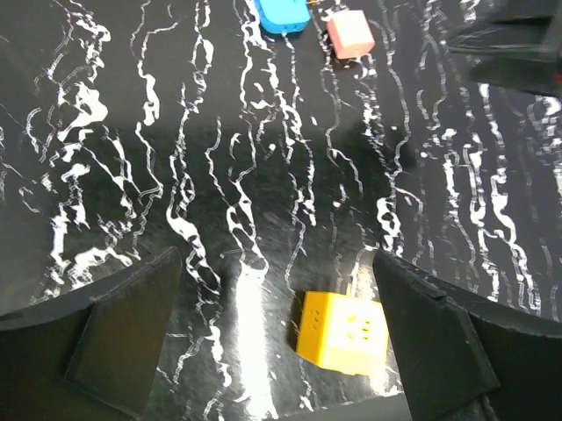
Input: If a loop walks image rows from top to bottom, which of the blue block at pixel x=282, y=17 or the yellow cube at pixel x=344, y=332 does it hit last?
Output: The yellow cube
Input: Would the pink block at pixel x=348, y=26 survive a crop that discards everything to the left of the gripper?
Output: Yes
